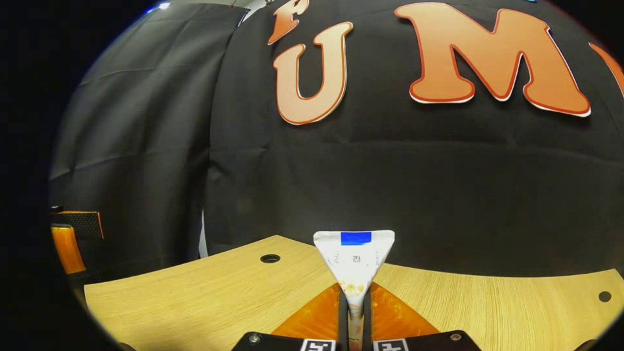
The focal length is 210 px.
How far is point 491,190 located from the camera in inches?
8.90

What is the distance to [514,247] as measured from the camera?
0.650 feet

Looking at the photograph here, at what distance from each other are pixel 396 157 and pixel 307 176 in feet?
0.76

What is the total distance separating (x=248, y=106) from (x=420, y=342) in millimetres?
675

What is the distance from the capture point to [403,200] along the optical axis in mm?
341

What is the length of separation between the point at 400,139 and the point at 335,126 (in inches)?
5.75

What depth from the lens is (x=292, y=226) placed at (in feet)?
1.91

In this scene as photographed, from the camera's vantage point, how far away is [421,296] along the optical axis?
25.7cm

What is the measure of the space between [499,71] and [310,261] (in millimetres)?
584

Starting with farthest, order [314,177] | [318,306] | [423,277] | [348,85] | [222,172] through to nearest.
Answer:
[222,172], [314,177], [348,85], [423,277], [318,306]

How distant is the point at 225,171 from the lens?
2.026 feet

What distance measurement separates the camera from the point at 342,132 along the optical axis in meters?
0.41

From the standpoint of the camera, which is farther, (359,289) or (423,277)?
(423,277)

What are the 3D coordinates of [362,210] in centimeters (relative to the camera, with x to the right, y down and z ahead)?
(10.4, 8.2, 40.7)

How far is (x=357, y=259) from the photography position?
0.12 metres

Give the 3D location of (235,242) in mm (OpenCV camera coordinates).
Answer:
(-276, 251, 642)

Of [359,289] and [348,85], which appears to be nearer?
[359,289]

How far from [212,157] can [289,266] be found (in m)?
0.45

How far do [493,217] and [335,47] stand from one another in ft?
1.64

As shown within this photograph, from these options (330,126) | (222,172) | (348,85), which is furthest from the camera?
(222,172)

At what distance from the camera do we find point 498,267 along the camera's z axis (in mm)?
219

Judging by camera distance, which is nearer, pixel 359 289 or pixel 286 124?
pixel 359 289

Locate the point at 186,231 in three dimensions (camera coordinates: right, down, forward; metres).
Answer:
(-0.492, 0.218, 0.653)
